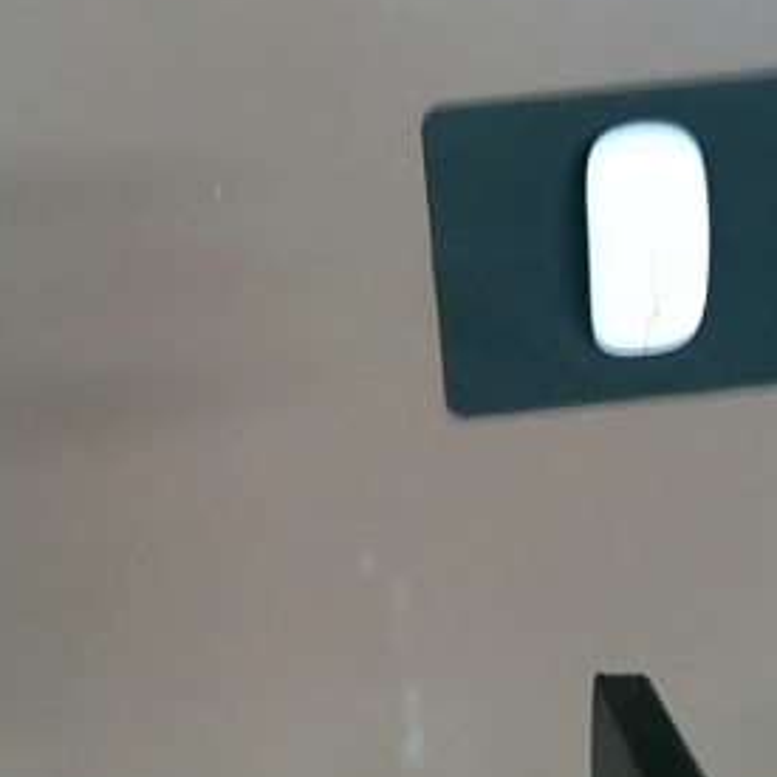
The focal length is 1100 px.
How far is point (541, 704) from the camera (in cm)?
61.5
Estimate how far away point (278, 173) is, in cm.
53.5
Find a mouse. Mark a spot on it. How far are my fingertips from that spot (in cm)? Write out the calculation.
Where the fingertips would meet: pixel (273, 697), depth ≈ 16.4 cm
Mouse: pixel (645, 238), depth ≈ 53.3 cm
Forward = object depth - fingertip depth = 53.3 - 16.4 = 36.9 cm
Right of the fingertips ≈ 15.8 cm
Down from the fingertips ≈ -8.4 cm
Straight-line distance = √(forward² + right² + down²) = √(36.9² + 15.8² + (-8.4)²) = 41.0 cm
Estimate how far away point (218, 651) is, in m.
0.602
